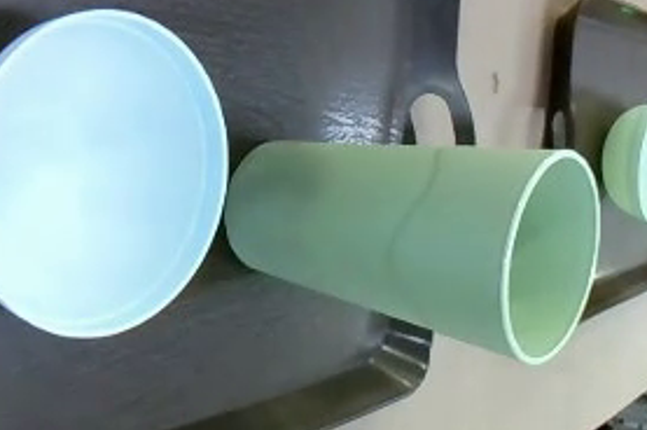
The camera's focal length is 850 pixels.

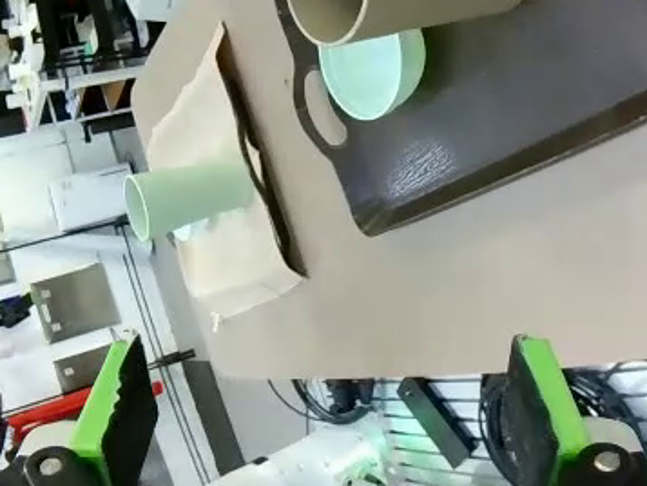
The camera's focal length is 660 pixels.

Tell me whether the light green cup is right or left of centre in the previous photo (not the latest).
right

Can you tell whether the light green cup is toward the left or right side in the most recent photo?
left

